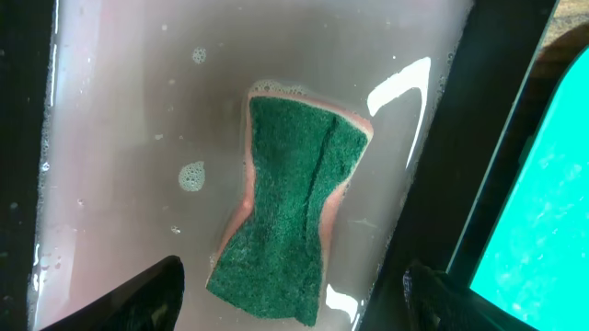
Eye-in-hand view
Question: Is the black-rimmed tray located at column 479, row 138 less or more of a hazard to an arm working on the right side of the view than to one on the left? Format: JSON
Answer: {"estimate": "more"}

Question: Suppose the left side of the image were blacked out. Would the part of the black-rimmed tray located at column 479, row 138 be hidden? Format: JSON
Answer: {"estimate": "no"}

